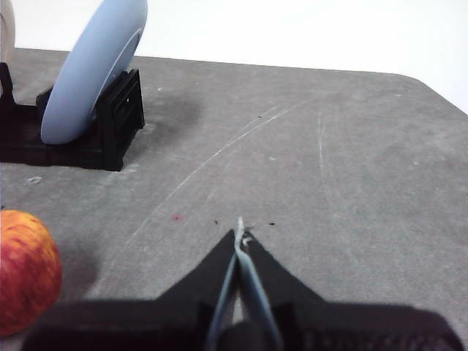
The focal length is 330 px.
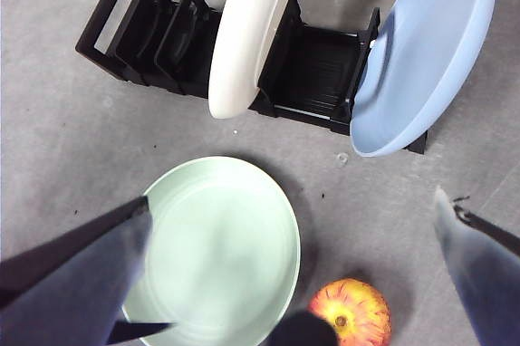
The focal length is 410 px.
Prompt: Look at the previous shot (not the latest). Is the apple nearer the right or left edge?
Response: left

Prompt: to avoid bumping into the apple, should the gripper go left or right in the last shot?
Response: left

